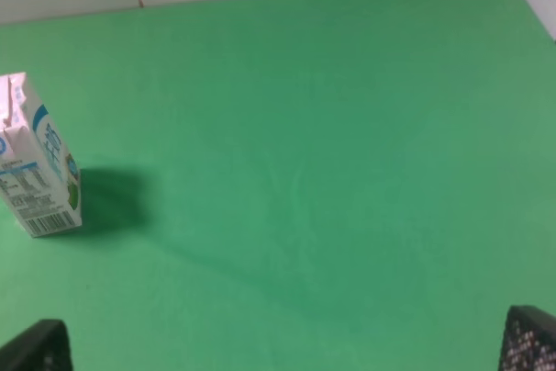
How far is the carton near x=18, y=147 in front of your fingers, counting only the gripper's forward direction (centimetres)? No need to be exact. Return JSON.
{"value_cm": 26}
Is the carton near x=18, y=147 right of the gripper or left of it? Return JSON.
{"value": "left"}
